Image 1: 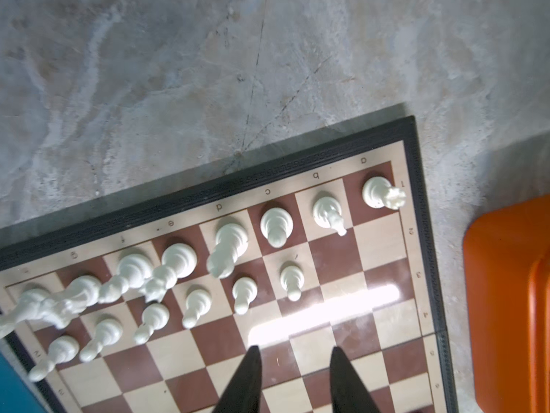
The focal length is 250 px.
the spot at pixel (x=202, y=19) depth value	14.9 cm
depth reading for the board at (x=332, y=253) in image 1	16.0 cm
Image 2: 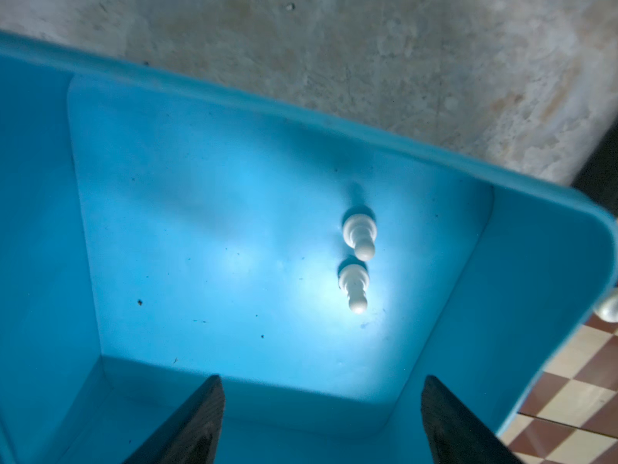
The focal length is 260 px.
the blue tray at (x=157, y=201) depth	12.3 cm
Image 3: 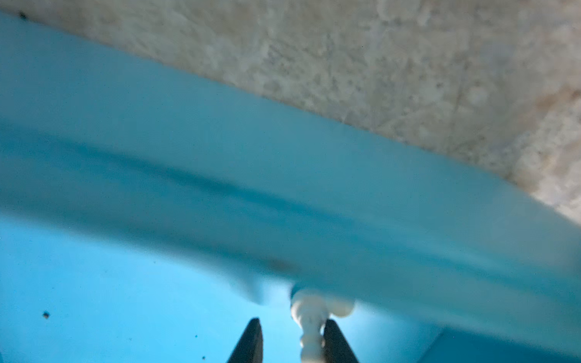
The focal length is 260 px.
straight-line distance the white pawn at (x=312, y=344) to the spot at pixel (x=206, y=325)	5.1 cm
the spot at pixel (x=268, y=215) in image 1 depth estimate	14.9 cm
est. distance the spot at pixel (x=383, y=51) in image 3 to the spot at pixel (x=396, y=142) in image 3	2.4 cm
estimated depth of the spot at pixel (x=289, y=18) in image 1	14.9 cm
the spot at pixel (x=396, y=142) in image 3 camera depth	7.7 cm
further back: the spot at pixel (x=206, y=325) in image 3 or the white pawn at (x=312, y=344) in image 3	the spot at pixel (x=206, y=325) in image 3
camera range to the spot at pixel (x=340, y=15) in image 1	14.8 cm
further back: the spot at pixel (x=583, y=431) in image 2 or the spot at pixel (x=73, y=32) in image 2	the spot at pixel (x=583, y=431) in image 2
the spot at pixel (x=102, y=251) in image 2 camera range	13.3 cm
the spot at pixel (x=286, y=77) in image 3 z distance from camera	7.1 cm
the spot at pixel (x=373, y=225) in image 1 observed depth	15.7 cm
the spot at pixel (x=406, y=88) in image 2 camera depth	10.2 cm
